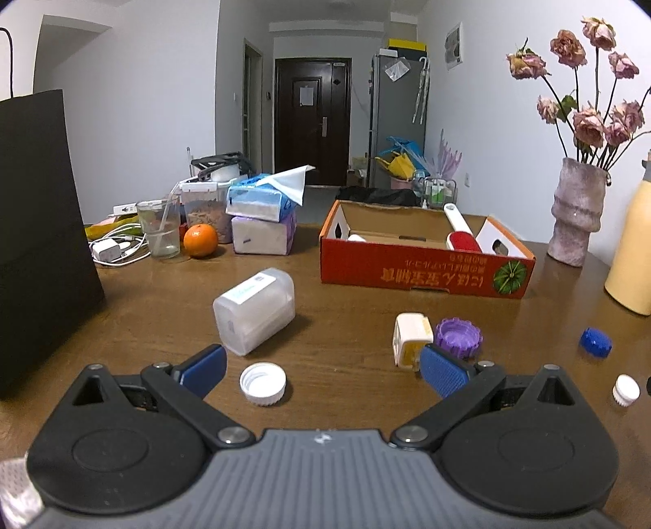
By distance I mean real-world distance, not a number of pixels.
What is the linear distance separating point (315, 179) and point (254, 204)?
4.40 m

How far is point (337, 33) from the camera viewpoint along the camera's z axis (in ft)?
11.62

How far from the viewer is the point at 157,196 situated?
2.63 m

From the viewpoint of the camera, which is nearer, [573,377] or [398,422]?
[398,422]

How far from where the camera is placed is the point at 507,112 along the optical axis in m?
1.18

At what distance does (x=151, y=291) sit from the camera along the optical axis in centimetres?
40.4

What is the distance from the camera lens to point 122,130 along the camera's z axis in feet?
7.61

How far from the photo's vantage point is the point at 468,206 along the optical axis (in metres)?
1.75

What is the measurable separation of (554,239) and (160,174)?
3026 millimetres

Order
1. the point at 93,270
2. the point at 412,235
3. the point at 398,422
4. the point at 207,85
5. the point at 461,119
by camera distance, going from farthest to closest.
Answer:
1. the point at 207,85
2. the point at 461,119
3. the point at 412,235
4. the point at 93,270
5. the point at 398,422

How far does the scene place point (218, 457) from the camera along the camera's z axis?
5.0 cm

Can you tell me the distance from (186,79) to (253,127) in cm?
152.1

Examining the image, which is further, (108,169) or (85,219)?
(85,219)

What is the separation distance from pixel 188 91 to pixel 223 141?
62.2cm

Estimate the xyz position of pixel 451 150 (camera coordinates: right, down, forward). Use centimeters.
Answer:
(96.1, -91.0, 202.6)

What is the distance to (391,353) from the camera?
308 mm

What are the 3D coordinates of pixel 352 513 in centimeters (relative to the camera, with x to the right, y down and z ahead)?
(0.5, 3.9, 3.8)

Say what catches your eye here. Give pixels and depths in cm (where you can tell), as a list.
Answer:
- white cap [263,383]: 25.3 cm
- small white-and-yellow box [411,338]: 27.3 cm
- black bag [37,240]
- red cardboard box [423,274]: 41.1 cm
- clear plastic box [254,310]
- red-and-white lint roller [460,230]: 50.6 cm
